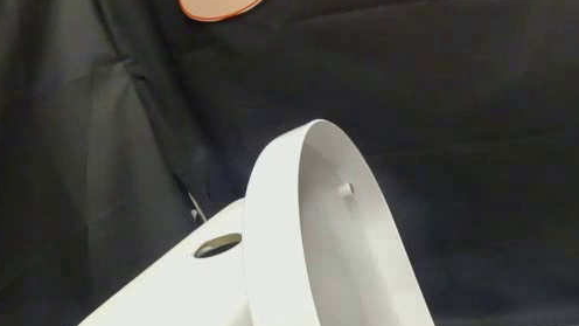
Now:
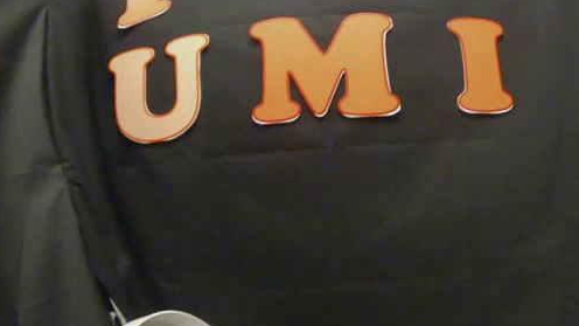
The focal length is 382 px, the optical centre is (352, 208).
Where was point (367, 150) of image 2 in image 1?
[465, 1]
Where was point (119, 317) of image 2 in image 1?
[200, 214]
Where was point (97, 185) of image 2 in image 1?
[166, 76]
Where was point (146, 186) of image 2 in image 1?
[222, 63]
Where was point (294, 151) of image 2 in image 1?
[387, 6]
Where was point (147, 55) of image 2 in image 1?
out of view
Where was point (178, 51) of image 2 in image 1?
out of view
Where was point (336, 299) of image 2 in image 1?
[447, 167]
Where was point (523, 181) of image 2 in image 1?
out of view
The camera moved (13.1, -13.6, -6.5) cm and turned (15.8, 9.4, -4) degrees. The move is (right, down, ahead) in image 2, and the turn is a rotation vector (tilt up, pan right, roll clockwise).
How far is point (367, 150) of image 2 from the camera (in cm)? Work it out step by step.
Same point in image 1: (465, 1)
Lens distortion: too large to triangulate
Depth by eye ≈ 101.6 cm
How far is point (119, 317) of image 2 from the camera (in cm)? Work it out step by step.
Same point in image 1: (200, 214)
Lens distortion: too large to triangulate
Depth by eye ≈ 108.1 cm
